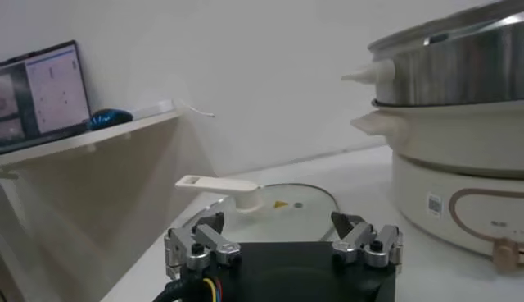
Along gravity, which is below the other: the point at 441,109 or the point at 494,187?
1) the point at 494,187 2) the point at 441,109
1

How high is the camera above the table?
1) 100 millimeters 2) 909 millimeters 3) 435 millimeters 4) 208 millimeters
4

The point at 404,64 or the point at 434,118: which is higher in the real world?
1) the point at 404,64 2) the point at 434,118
1

